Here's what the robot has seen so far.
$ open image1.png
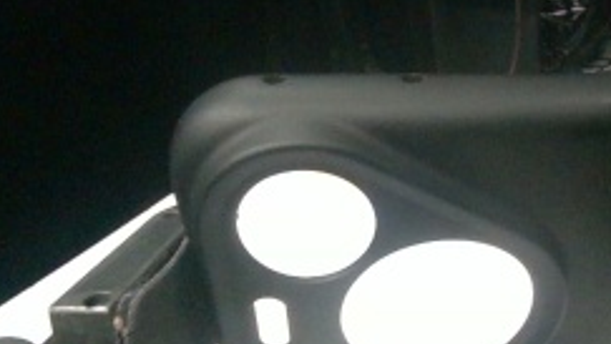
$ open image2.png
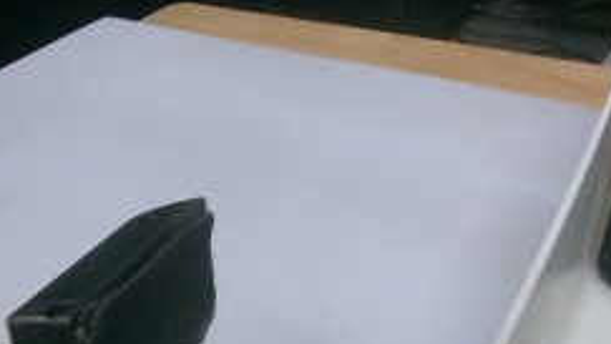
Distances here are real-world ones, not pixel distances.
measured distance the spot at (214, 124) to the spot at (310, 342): 22 centimetres
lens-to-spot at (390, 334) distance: 25 centimetres
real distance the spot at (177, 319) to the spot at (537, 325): 12 centimetres
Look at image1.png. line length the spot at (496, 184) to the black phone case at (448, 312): 2 centimetres
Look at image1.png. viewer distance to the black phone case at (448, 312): 8 centimetres
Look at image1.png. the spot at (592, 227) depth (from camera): 7 centimetres
